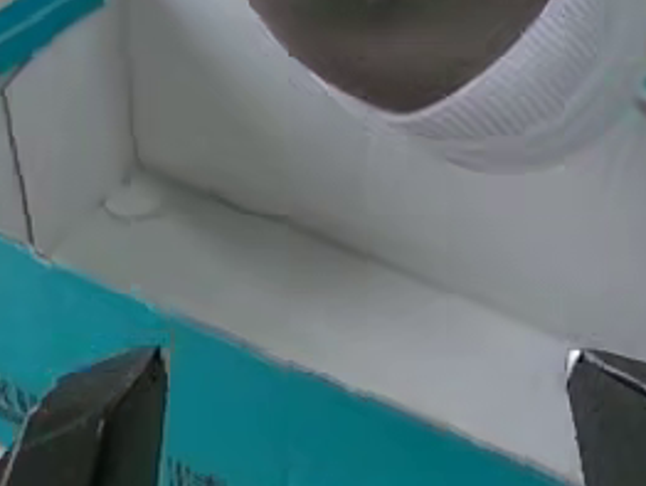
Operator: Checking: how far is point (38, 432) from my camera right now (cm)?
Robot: ~7.6 centimetres.
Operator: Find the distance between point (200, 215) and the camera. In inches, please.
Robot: ~14.0 inches.
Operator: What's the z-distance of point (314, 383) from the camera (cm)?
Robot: ~19.1 centimetres.
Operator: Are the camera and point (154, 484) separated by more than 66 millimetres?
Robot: Yes.
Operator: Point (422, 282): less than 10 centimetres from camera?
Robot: No.
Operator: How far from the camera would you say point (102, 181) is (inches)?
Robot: ~13.8 inches.
